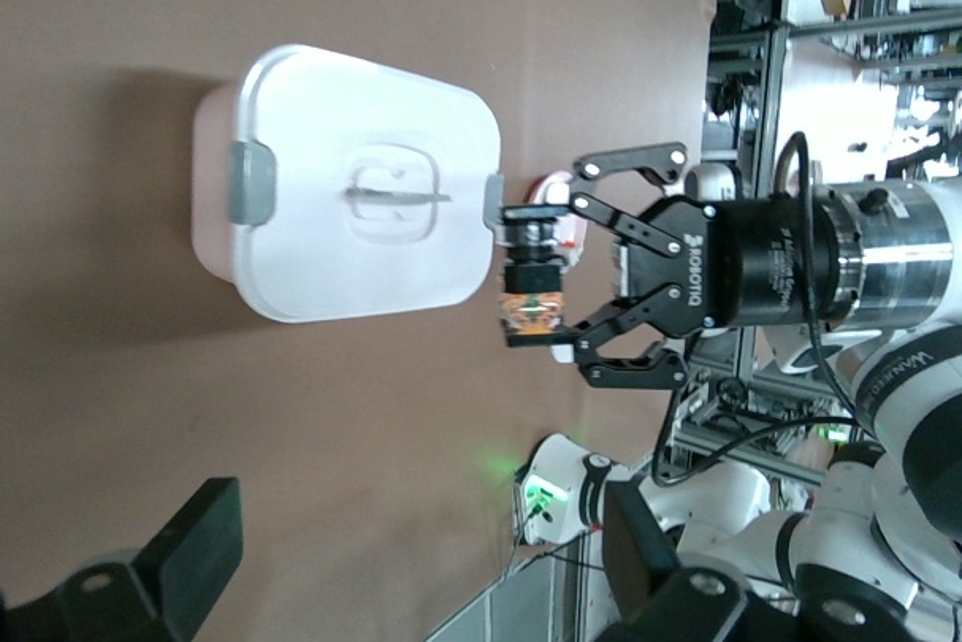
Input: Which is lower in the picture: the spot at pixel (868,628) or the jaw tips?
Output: The spot at pixel (868,628).
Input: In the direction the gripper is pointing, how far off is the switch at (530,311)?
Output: Roughly 151 mm.
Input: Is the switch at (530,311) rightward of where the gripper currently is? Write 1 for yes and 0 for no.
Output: 1
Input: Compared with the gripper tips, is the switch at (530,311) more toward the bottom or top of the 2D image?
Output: Top.
